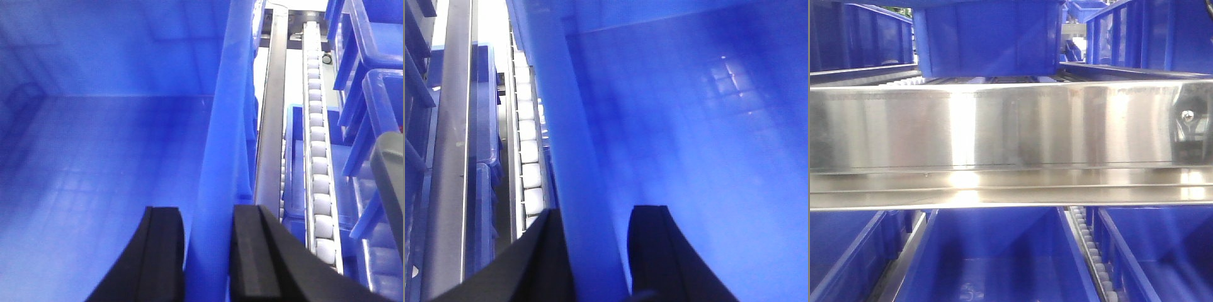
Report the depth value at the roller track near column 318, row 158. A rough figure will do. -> approximately 51 cm
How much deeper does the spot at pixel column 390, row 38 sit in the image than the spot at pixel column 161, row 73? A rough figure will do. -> approximately 30 cm
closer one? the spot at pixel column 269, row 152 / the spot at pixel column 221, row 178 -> the spot at pixel column 221, row 178
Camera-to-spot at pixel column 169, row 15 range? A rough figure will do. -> approximately 29 cm
